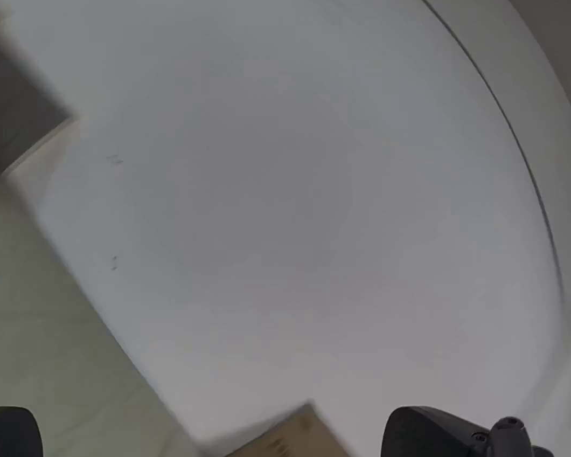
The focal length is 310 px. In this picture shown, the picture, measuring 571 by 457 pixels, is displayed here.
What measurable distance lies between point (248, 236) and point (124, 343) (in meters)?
0.62

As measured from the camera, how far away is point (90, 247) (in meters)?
0.95

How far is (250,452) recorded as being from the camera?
3.191 feet

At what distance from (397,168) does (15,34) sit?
1931 mm

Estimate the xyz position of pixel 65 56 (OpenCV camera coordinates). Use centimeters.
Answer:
(-88.5, -80.2, 96.6)

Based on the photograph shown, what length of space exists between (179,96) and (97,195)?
0.51 metres

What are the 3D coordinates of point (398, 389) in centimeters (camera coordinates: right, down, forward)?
(58.4, 73.6, 129.5)

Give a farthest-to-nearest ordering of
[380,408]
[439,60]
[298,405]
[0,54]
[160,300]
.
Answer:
[439,60] > [380,408] > [298,405] > [160,300] > [0,54]

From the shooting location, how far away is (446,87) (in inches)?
63.63

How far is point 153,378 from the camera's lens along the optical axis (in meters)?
0.98

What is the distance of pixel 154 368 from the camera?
3.223 feet

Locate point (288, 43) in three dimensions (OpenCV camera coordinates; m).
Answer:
(0.058, -0.861, 1.290)

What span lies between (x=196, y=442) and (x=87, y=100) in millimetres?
1484

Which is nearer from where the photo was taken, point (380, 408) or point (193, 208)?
point (193, 208)

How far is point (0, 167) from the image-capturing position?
0.73 meters

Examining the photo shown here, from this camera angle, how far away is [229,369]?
1.07 m

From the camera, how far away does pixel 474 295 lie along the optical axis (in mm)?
1489

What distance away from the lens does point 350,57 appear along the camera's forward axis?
1.39m

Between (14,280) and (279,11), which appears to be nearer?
(14,280)

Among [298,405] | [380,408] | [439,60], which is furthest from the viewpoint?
[439,60]

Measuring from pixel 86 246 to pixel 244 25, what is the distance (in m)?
1.19

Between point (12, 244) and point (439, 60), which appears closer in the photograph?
point (12, 244)

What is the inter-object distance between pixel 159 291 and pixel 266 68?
1027mm
